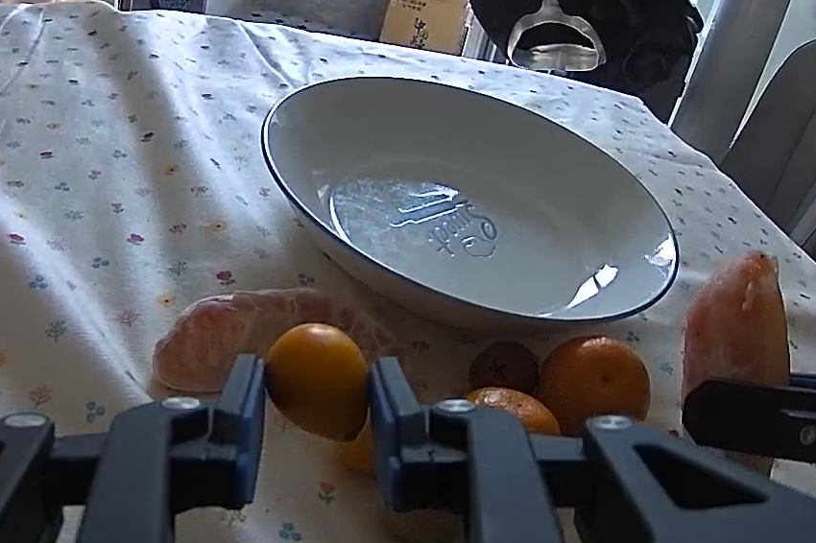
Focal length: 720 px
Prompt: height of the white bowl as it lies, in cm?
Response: 3.7

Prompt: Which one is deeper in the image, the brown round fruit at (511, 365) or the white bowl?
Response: white bowl

